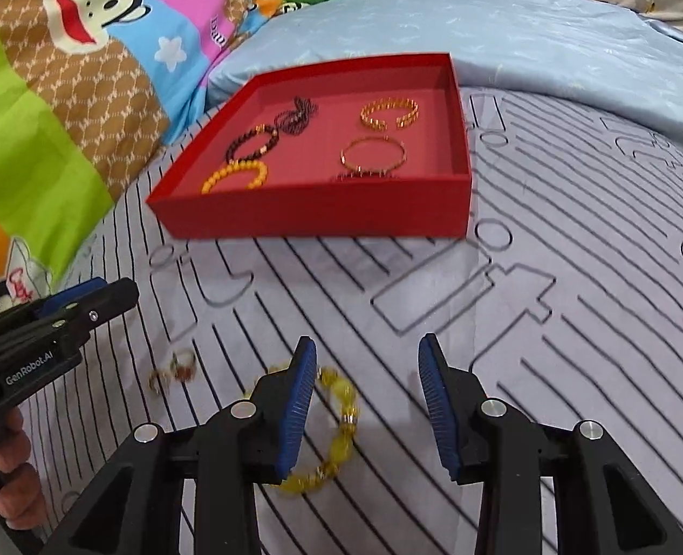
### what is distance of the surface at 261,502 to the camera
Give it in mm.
140 mm

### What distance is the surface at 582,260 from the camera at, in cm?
17.2 cm

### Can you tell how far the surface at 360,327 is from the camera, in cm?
18.5 cm

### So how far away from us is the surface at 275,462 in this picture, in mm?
64 mm

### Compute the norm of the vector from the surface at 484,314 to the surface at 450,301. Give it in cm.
2.1 cm

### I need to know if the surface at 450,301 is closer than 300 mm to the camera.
yes

